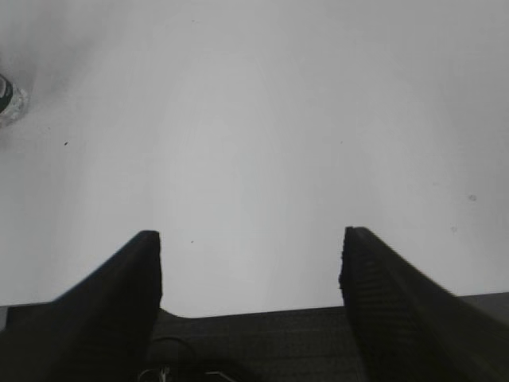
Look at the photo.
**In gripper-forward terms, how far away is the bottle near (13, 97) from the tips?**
0.313m.

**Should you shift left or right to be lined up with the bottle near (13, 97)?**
Left.

